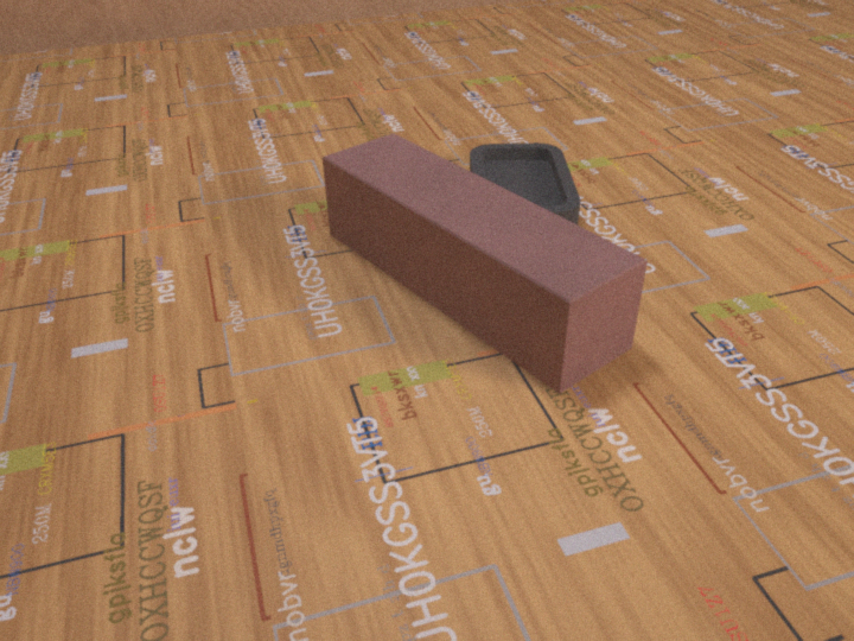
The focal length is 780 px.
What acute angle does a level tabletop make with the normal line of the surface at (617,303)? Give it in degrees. 0°
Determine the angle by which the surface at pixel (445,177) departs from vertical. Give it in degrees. 90°
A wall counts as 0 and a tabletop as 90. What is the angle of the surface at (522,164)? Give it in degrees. 87°
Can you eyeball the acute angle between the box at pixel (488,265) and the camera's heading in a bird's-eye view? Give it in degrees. 39°
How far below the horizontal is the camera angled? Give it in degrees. 37°
